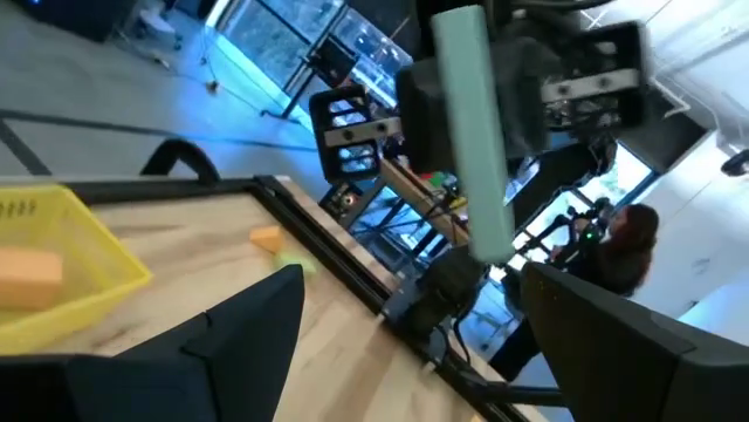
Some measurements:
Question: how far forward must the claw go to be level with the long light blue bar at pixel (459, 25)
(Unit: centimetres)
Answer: 5.4

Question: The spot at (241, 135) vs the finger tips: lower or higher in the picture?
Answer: higher

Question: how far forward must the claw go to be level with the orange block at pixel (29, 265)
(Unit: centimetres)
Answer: 13.7

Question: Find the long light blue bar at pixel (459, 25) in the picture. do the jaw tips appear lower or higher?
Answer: lower

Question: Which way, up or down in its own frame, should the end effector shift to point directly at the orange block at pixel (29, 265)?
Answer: down

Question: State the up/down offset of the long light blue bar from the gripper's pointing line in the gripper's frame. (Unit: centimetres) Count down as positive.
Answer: -7.3

